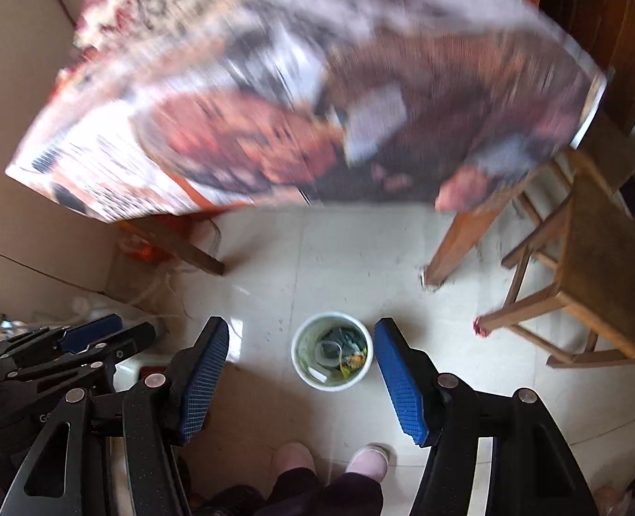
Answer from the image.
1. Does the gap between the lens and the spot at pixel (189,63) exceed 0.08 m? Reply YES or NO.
YES
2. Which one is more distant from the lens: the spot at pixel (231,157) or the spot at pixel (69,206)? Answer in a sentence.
When the spot at pixel (231,157) and the spot at pixel (69,206) are compared by camera distance, the farther is the spot at pixel (69,206).
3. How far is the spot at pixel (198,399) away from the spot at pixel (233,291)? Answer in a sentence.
Measured in 3D, the distance from the spot at pixel (198,399) to the spot at pixel (233,291) is 0.847 m.
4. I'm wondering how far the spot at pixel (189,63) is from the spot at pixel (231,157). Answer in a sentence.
The Euclidean distance from the spot at pixel (231,157) to the spot at pixel (189,63) measures 0.101 m.
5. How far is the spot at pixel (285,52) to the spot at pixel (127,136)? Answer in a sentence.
Taking depth into account, the spot at pixel (285,52) and the spot at pixel (127,136) are 0.179 m apart.
